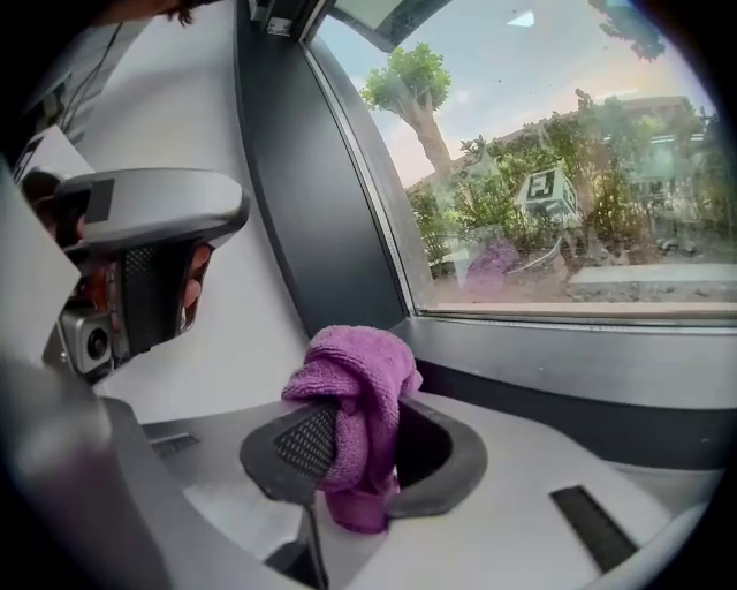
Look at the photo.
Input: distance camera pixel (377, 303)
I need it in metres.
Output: ~0.202 m.
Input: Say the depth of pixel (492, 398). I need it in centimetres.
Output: ~7.9 cm.
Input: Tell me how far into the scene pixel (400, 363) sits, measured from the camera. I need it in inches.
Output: ~3.8 in.
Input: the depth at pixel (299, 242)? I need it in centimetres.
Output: ~15.2 cm.
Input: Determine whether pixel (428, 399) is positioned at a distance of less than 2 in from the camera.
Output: Nope.
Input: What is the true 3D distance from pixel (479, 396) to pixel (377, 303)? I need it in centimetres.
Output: ~14.0 cm.
